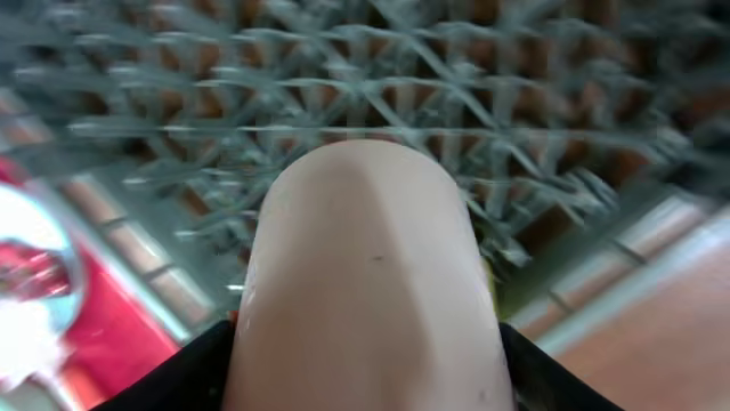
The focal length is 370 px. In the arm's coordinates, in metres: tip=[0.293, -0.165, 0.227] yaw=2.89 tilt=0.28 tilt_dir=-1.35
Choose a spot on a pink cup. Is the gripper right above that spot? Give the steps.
Pink cup: at (371, 268)
Where the gripper would land: (397, 199)
Gap right in the image ≈ 0.004 m
Gap up in the image ≈ 0.025 m, after correcting for the viewing angle (in raw pixels, the point is below the landing spot)
Image right, in the arm's axes = (cos(yaw), sin(yaw)) = (cos(2.89), sin(2.89)) = (-0.969, 0.249)
Image up, in the arm's axes = (-sin(yaw), cos(yaw)) = (-0.249, -0.969)
Move = gap right × image right + gap up × image up = 0.004 × (-0.969, 0.249) + 0.025 × (-0.249, -0.969) = (-0.010, -0.023) m
Target = tip + move = (0.293, -0.165) + (-0.010, -0.023) = (0.283, -0.188) m
Length of the move = √((-0.010)² + (-0.023)²) = 0.025 m
Lined up (within 0.02 m)? 0.025 ≥ 0.02, so no
